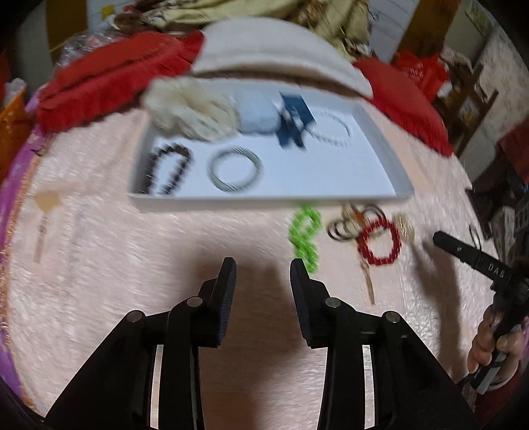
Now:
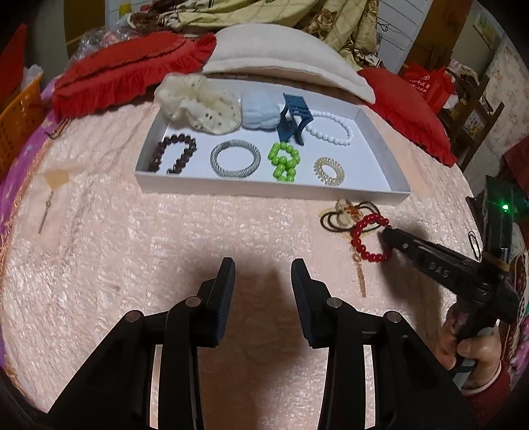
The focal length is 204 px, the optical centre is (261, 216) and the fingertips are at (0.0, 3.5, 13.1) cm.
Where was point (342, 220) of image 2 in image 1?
[348, 227]
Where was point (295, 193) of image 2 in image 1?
[298, 203]
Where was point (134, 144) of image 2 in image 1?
[125, 158]
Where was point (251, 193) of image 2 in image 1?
[253, 207]
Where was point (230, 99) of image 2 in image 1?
[223, 103]
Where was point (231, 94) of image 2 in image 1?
[224, 96]
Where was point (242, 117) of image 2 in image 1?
[237, 121]
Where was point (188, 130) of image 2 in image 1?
[181, 138]
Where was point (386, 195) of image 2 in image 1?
[390, 197]
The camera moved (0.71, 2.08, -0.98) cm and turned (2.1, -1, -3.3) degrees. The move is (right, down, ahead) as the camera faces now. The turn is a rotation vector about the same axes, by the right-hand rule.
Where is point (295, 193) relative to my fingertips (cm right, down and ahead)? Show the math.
Same point in image 1: (298, 203)
Lens distortion: small
With the camera's turn undone = (298, 203) rotated by (-2.1, 1, 3.3) degrees = (302, 213)
Shift in y = 213 - 193 = 20 px
Pixels from centre = 213 - 216 = -3 px
Depth = (focal length × move down - pixels from centre × move ahead) / shift = (204 × 2.08 - (-3) × (-0.98)) / 20 = (424.32 - 2.94) / 20 = 421.38 / 20 = 21.1 cm
Right of the camera = (x - centre x) × depth / focal length = (295 - 261) × 21.1 / 204 = 3.5 cm
Down from the camera = (y - centre y) × depth / focal length = (193 - 216) × 21.1 / 204 = -2.4 cm
From the fingertips = (right, down, depth) - fingertips = (3.5, -2.4, 21.1) - (0.0, 3.5, 13.1) = (3.5, -5.9, 8.0) cm
Would closing now pinch that exact spot? no
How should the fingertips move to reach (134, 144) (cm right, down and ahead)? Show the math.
Same point in image 1: (125, 158)
Lens distortion: too large to triangulate
Depth ≈ 21.4 cm
Right of the camera ≈ -16.4 cm
Down from the camera ≈ -9.4 cm
From the fingertips = (right, down, depth) - fingertips = (-16.4, -9.4, 21.4) - (0.0, 3.5, 13.1) = (-16.4, -12.9, 8.3) cm
Would closing now pinch that exact spot? no
